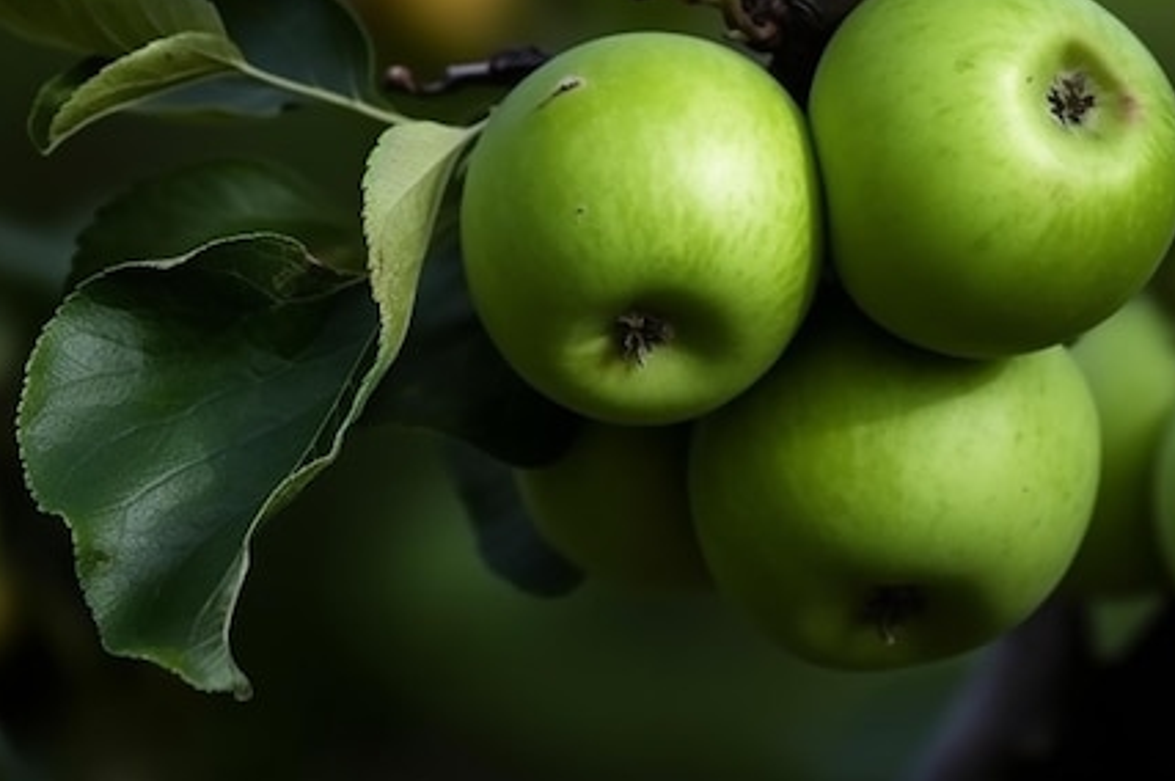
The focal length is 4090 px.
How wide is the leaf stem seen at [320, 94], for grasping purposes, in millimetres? 2
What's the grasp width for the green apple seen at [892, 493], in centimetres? 7.0
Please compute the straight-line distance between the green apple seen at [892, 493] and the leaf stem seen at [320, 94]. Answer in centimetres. 13.1
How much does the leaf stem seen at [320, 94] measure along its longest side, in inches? 1.3
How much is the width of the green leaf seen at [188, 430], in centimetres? 5.0
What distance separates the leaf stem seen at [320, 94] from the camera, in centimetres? 74.3
